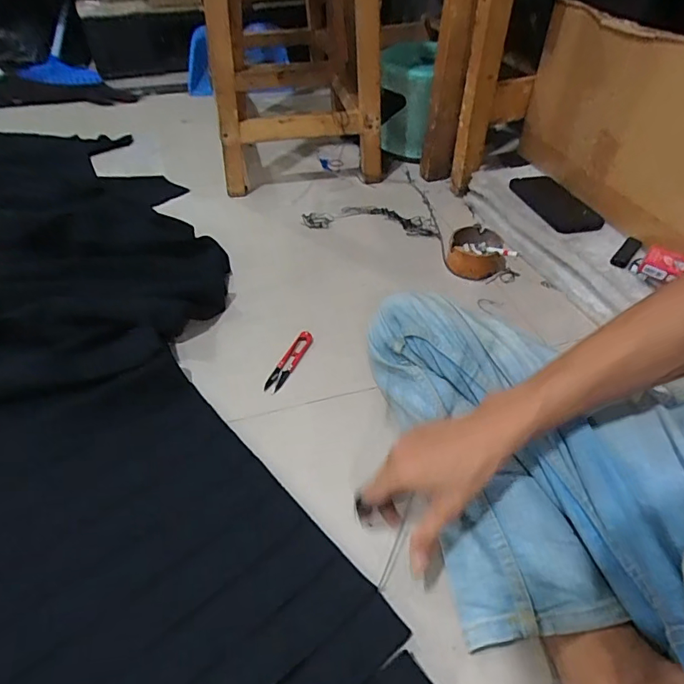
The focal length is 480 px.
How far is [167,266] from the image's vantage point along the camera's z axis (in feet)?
2.35

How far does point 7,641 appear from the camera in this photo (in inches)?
16.41

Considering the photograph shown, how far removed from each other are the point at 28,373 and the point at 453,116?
802mm

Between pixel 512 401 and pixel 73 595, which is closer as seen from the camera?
pixel 512 401

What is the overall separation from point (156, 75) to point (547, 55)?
1.10m

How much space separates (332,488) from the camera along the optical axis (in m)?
0.52

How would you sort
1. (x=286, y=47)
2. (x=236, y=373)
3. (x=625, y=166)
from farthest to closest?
(x=286, y=47) → (x=625, y=166) → (x=236, y=373)

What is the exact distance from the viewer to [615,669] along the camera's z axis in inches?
13.99

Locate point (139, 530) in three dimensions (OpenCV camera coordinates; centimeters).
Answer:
(-20.8, 19.3, 49.1)

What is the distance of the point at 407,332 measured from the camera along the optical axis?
52.2cm

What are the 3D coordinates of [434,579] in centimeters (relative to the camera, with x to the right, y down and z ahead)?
(8.6, 22.2, 44.6)

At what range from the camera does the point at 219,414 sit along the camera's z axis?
0.57 metres

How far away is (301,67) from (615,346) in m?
1.04

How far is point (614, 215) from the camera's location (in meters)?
0.75

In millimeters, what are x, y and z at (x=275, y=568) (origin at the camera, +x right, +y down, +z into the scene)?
(-64, 217, 456)

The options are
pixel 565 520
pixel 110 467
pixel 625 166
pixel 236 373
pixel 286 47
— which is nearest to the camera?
pixel 565 520

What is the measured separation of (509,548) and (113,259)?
644mm

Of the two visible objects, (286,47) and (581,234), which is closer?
(581,234)

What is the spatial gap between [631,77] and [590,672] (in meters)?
0.74

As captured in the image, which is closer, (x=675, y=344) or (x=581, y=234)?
(x=675, y=344)

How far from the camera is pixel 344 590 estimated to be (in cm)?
43.6

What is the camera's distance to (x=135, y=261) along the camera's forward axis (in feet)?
2.34

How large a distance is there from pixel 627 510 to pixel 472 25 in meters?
0.71
